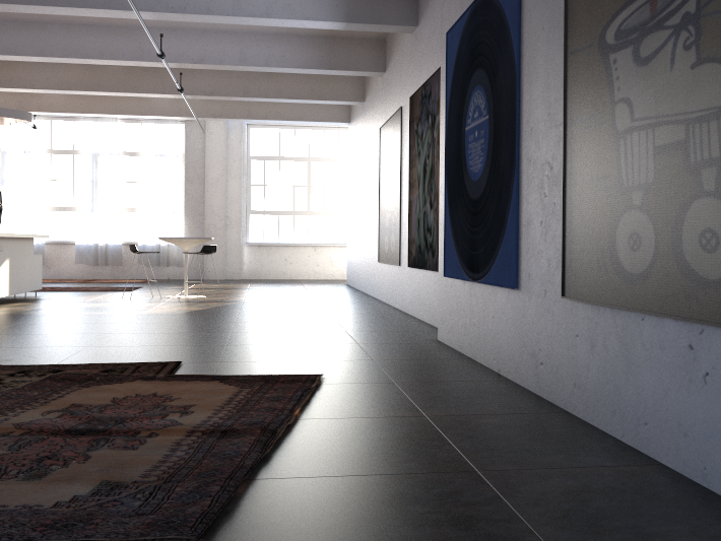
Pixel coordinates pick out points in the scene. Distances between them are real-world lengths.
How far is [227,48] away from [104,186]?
9122mm

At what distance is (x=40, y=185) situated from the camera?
21264 millimetres

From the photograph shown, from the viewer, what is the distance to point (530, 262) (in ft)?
17.2

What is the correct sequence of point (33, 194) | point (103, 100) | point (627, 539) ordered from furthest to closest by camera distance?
point (33, 194) → point (103, 100) → point (627, 539)

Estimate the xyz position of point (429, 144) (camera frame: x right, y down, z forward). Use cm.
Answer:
(75, -138, 982)

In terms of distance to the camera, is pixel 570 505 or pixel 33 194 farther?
pixel 33 194

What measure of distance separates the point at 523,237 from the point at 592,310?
1233 millimetres

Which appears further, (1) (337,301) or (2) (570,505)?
(1) (337,301)

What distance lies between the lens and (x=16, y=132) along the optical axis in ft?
69.6

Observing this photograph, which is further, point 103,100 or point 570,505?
point 103,100

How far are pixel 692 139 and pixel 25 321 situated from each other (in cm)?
833

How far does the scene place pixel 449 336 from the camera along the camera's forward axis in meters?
7.60

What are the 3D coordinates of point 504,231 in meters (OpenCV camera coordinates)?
(0.94, -0.25, 5.81)

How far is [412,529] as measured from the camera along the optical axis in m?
2.70

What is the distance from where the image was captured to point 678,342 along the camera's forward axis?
10.9 feet

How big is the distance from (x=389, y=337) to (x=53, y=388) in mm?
3678

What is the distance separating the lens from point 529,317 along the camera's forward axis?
17.3 ft

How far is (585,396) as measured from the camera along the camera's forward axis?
4333mm

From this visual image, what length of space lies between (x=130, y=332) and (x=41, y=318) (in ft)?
6.93

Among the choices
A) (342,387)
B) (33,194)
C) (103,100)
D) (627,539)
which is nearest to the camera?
(627,539)

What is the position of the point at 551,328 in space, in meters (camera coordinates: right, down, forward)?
(1.05, 0.32, 4.86)

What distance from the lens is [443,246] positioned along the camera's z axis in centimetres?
789

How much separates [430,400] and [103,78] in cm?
1268
